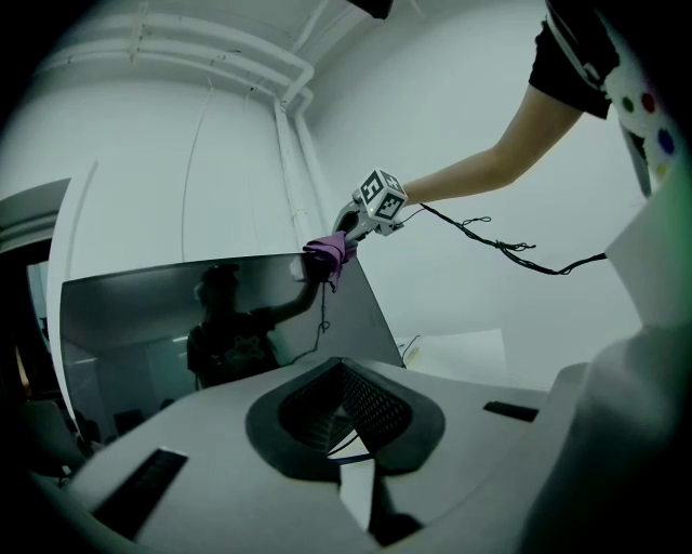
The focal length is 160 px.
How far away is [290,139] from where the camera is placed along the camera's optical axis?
0.90m

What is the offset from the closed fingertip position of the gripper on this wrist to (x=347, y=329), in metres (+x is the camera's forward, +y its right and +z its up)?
(0.229, 0.000, -0.058)

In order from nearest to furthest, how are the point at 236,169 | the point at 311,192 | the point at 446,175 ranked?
the point at 446,175, the point at 236,169, the point at 311,192

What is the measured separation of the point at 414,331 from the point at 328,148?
140.2cm

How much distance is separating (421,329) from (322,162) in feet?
4.27

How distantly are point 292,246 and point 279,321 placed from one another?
23.89 inches

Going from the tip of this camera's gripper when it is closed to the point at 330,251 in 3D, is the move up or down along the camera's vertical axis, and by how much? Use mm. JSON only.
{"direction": "up", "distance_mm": 110}

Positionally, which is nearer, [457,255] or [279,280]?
[279,280]

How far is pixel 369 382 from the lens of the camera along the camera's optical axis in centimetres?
7.5

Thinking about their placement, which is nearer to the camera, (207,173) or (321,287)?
(321,287)

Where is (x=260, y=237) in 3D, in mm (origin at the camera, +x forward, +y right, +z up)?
(686, -381, 181)

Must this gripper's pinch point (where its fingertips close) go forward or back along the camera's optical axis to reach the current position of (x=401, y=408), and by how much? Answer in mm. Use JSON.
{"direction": "back", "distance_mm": 54}

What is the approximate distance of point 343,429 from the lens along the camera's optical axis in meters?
0.23

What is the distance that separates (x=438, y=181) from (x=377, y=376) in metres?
0.36

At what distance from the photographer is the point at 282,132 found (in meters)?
0.88

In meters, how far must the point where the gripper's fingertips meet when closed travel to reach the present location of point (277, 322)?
0.19

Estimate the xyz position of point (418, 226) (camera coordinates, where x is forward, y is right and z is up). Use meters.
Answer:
(0.799, 0.397, 0.267)

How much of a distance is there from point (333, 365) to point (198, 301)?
22.6 cm

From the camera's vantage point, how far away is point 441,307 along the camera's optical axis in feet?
2.57

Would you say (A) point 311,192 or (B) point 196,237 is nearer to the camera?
(B) point 196,237

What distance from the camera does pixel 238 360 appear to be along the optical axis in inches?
7.62

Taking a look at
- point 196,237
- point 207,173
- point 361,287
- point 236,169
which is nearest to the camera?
point 361,287

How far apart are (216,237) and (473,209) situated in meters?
1.15

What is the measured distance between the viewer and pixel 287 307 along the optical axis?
10.94 inches

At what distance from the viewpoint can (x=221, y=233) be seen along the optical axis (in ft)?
1.85

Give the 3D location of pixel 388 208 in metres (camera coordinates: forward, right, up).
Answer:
(0.303, 0.089, 0.137)

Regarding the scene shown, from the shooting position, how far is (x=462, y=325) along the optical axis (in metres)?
0.73
